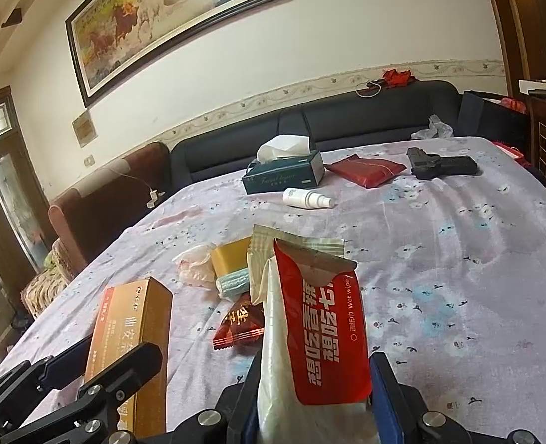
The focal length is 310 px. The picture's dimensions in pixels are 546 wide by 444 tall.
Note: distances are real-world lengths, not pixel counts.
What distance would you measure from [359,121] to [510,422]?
1538 mm

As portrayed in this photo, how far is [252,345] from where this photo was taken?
0.24m

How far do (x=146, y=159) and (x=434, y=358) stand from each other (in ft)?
7.04

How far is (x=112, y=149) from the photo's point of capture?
2419 millimetres

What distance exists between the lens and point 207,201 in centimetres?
70.5

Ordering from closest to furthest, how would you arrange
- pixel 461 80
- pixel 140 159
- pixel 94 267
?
pixel 94 267 → pixel 461 80 → pixel 140 159

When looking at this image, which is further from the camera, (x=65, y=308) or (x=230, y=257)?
(x=65, y=308)

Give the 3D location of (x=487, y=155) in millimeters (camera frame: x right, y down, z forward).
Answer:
(408, -153, 487)

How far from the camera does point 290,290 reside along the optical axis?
107 millimetres

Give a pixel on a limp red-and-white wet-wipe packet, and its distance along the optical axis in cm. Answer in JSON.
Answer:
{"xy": [319, 335], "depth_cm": 10.0}

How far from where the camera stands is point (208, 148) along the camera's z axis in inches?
74.04

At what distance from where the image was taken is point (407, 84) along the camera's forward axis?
142.1 cm

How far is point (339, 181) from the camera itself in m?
0.55

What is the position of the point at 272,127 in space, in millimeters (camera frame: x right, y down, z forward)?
(-16, -534, 1681)

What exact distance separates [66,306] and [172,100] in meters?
1.91

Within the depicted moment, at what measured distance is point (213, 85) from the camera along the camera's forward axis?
1.91 metres

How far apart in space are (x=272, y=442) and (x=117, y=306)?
0.458 feet

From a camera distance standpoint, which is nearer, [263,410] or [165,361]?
[263,410]
